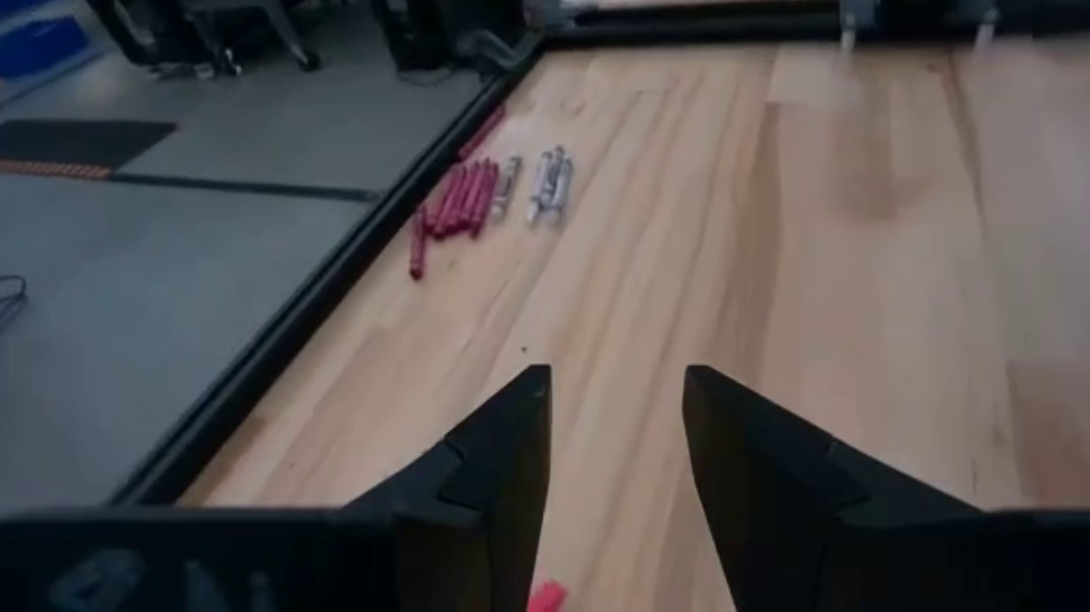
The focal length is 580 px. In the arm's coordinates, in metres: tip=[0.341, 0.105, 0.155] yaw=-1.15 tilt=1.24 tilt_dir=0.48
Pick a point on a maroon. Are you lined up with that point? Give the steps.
Maroon: at (448, 197)
Where the gripper would land if lowered straight down: below the picture
Gap right in the picture: about -0.131 m
Gap up in the picture: about 0.325 m
Picture right, in the arm's axes = (cos(yaw), sin(yaw)) = (cos(-1.15), sin(-1.15)) = (0.408, -0.913)
Picture up, in the arm's axes = (-sin(yaw), cos(yaw)) = (0.913, 0.408)
Move = gap right * picture right + gap up * picture up = -0.131 * (0.408, -0.913) + 0.325 * (0.913, 0.408) = (0.243, 0.252) m
Target = tip + move = (0.341, 0.105) + (0.243, 0.252) = (0.584, 0.357) m
Distance to move = sqrt(0.243^2 + 0.252^2) = 0.350 m
Lined up (within 0.02 m)? 0.350 >= 0.02, so no
